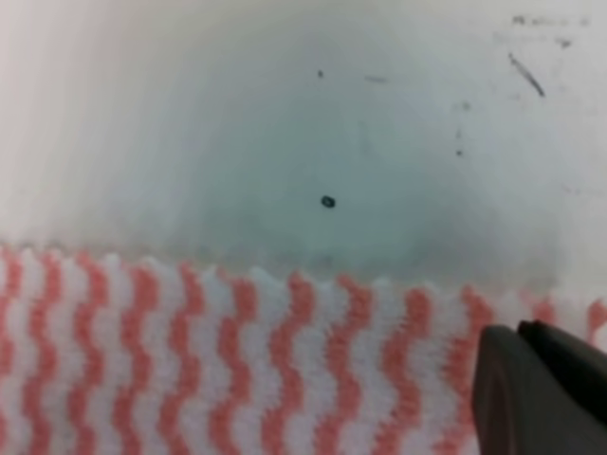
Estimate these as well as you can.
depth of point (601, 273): 146 mm
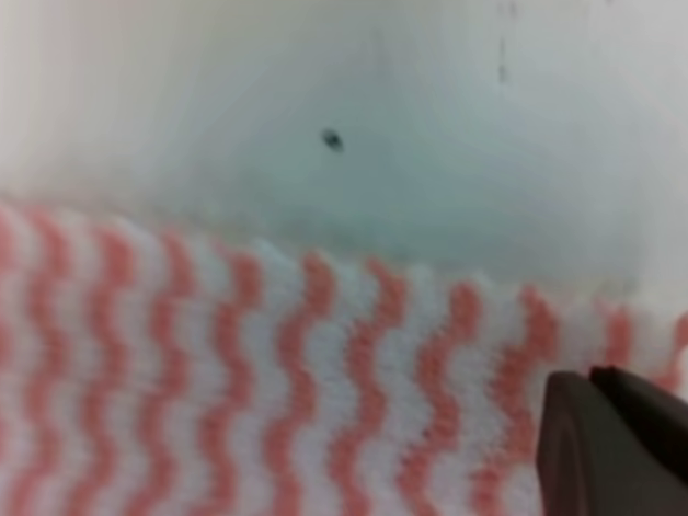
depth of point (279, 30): 148 mm
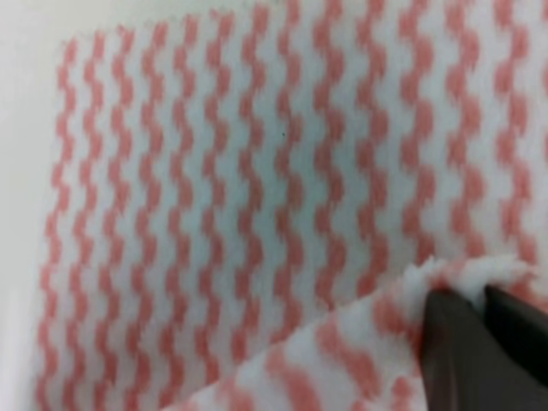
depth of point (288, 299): 172 mm
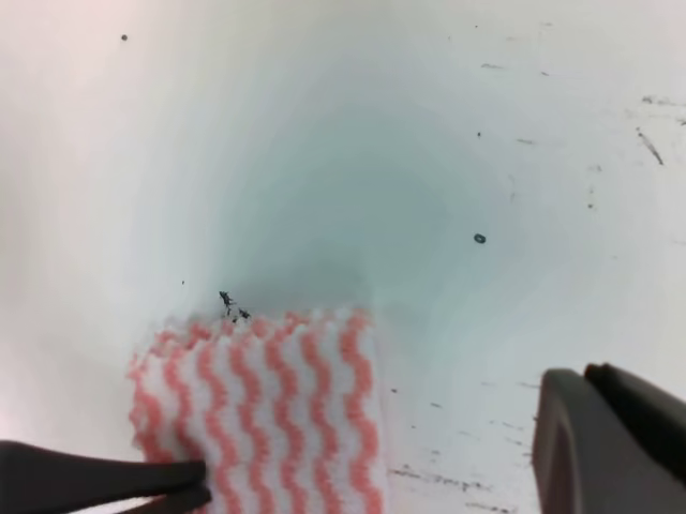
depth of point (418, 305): 233 mm
